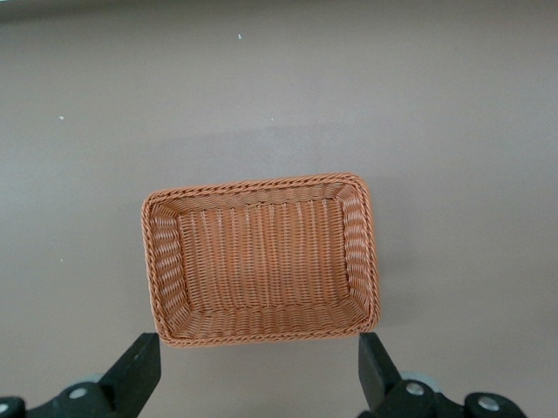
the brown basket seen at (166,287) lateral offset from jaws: Left by 16.8 centimeters.
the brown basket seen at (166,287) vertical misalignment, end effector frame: Down by 8.4 centimeters.
